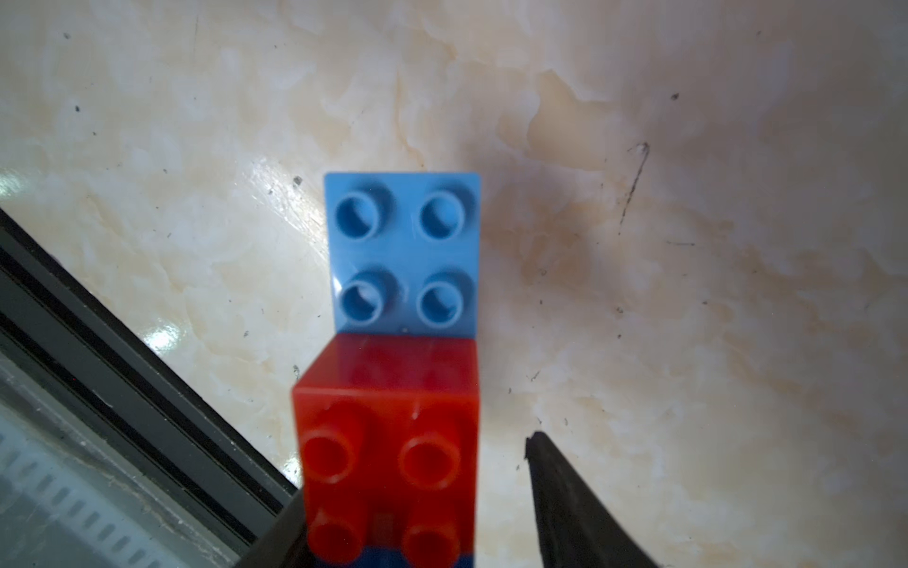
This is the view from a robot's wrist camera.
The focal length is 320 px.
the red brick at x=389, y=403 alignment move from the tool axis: 1 cm left and 5 cm up.
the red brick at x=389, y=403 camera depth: 5 cm.
